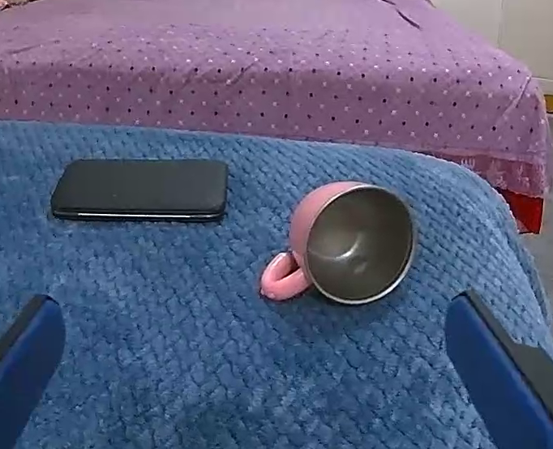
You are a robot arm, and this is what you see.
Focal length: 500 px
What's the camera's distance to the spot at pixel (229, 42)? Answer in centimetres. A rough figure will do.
106

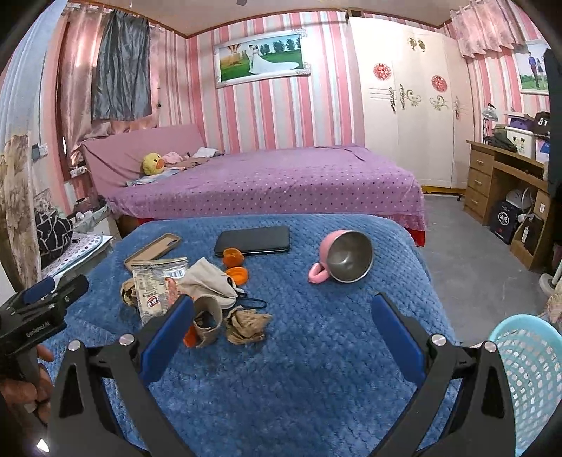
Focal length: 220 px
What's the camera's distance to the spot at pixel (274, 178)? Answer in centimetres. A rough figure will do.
110

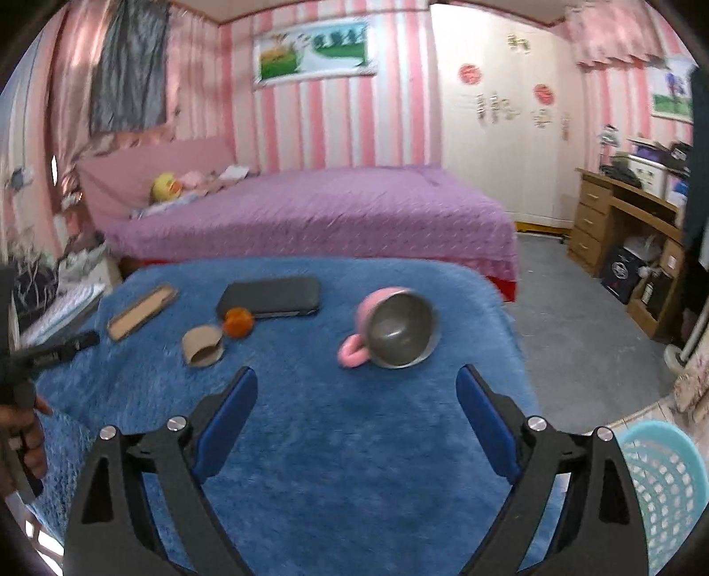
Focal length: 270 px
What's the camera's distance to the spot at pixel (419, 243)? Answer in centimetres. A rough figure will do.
95

